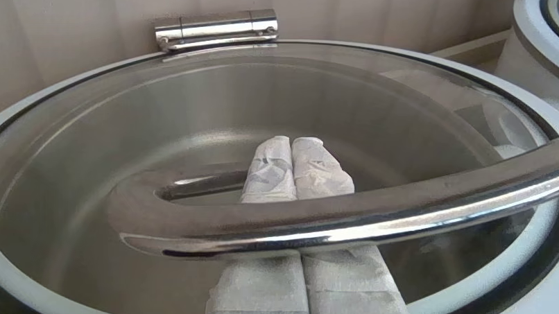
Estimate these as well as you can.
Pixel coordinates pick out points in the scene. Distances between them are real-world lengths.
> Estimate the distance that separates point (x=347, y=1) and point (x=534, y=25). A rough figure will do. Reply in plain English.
19 cm or so.
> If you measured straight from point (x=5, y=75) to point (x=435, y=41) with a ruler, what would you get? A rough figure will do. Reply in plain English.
Around 51 cm.
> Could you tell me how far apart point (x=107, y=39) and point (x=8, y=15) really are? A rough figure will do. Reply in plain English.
It's about 8 cm.
